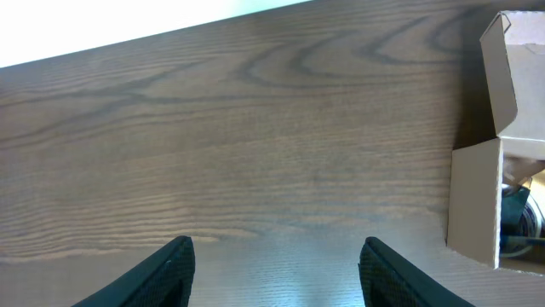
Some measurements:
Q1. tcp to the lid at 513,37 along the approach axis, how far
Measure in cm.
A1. 28.9

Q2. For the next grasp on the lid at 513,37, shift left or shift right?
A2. right

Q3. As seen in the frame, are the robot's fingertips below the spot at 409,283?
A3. no

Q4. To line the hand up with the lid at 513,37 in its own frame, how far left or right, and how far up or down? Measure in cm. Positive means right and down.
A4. 28.9, -5.3

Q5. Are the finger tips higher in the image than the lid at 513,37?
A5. no

